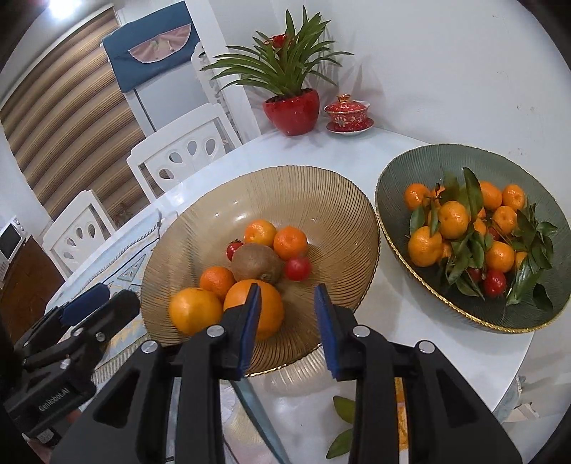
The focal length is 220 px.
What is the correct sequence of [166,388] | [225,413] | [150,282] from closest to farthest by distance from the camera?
[166,388], [225,413], [150,282]

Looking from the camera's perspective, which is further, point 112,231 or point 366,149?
point 112,231

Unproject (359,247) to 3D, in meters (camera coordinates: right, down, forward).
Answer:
(0.074, 0.011, 0.212)

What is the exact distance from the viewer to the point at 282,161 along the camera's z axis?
1.567 feet

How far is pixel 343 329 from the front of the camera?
8.2 cm

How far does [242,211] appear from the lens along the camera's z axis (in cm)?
31.8

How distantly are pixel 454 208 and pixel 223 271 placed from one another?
0.251m

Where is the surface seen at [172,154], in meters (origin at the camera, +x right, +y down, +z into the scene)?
(-0.381, -0.275, 0.639)

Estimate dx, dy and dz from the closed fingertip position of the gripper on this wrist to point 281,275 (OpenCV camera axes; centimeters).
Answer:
(-0.6, 0.9, 12.7)

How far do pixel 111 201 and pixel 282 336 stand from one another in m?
1.959

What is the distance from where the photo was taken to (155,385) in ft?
0.162

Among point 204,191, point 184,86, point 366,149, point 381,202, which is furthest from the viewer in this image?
point 184,86

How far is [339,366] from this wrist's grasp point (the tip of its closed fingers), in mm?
67

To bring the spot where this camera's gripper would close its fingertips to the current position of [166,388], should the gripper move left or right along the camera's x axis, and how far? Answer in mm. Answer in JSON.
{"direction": "left", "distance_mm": 44}

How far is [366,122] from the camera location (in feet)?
1.458

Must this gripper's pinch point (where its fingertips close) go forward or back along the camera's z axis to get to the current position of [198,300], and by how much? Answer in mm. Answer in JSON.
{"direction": "forward", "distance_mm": 64}

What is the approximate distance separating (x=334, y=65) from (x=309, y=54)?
8.7 centimetres

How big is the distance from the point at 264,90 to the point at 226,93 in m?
0.192

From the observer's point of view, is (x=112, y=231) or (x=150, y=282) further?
(x=112, y=231)

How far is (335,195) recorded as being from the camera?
25.3 cm

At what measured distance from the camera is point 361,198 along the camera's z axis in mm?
213

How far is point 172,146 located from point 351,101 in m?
0.555

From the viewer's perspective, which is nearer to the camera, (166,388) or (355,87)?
(166,388)

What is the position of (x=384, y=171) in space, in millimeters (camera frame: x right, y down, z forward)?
(113, -74, 226)

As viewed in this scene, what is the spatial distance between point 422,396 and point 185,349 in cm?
8.2

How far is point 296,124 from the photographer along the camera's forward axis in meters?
0.528

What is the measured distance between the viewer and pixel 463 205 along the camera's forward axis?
0.164 m
